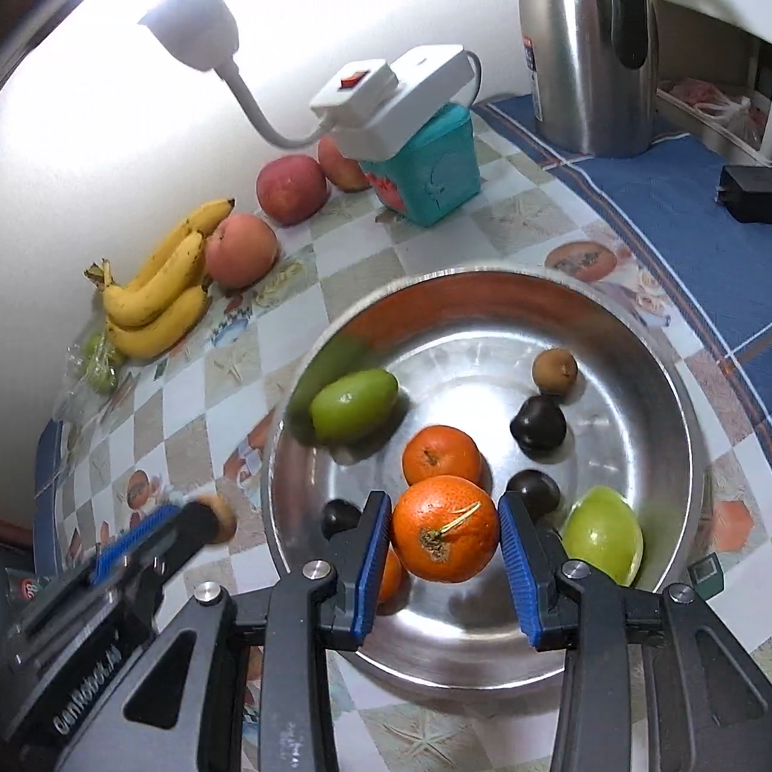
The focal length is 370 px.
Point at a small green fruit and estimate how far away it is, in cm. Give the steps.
Position in the image: (348, 408)
Edge pixels: (313, 426), (397, 384)
Size in the image = sqrt((397 - 313)**2 + (426 - 384)**2) = 94 px
Real size ~ 5.4 cm
Distance from the camera = focal length * real size / size in the image = 370 * 5.4 / 94 = 21.3 cm
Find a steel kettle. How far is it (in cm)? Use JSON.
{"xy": [606, 116], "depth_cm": 22.4}
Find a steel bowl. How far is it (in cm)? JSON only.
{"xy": [460, 336], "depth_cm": 22.5}
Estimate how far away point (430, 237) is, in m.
0.266
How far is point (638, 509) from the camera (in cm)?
16.4
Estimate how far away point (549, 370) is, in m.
0.185
